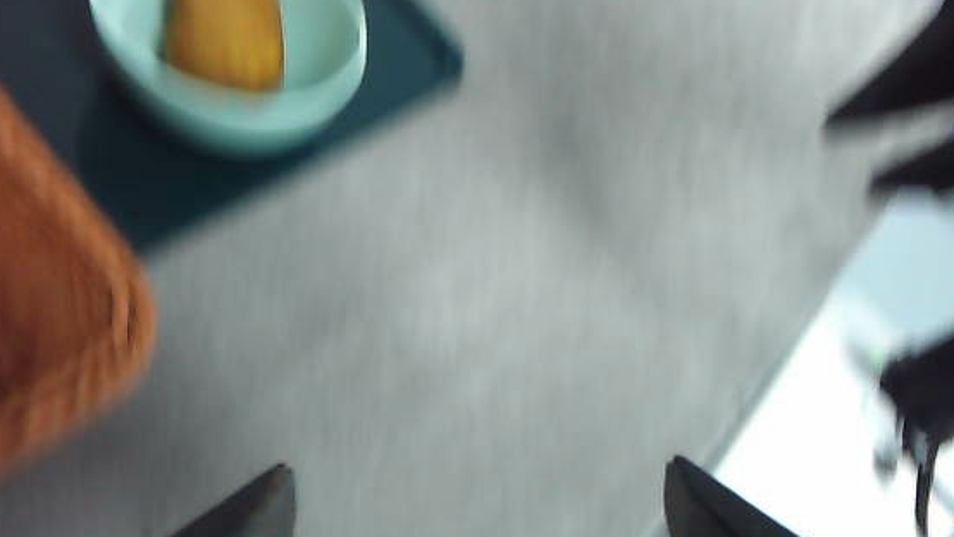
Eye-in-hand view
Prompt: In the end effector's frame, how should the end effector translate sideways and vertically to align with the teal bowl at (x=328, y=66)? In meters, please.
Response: Left 0.079 meters, then up 0.041 meters.

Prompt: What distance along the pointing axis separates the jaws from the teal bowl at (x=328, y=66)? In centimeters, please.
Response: 30.5 centimeters.

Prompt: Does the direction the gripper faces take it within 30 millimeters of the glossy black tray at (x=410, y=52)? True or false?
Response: False.

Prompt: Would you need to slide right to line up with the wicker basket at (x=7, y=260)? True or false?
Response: False.

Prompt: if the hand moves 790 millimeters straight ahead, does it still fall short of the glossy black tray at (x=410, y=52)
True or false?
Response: False.

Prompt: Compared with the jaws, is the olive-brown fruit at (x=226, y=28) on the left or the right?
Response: Left.

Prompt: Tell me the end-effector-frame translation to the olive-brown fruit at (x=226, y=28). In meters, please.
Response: Left 0.117 meters, then up 0.060 meters, then forward 0.271 meters.

